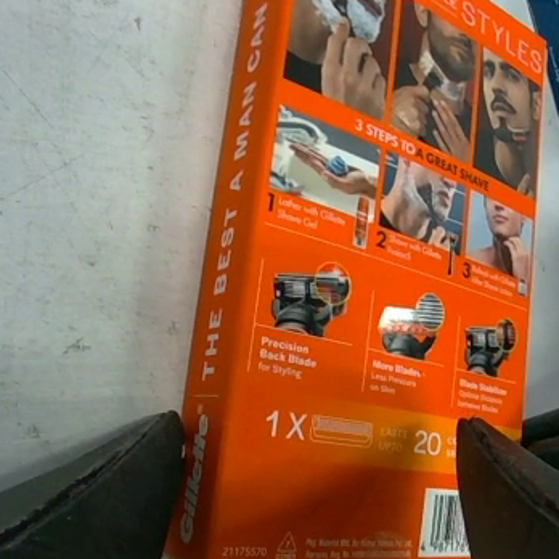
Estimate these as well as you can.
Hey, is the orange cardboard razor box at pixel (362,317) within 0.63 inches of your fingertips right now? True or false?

false

